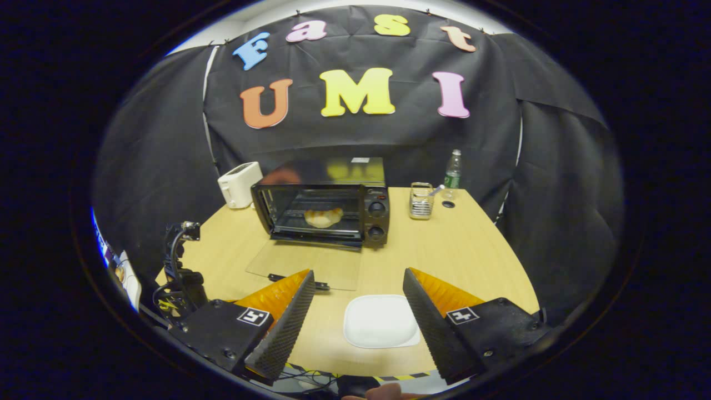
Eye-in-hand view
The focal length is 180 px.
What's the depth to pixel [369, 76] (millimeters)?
664 mm

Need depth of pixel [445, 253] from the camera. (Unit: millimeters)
412 mm

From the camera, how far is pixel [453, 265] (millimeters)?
369 mm

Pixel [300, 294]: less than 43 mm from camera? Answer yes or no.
No

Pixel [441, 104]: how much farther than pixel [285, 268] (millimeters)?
289 mm

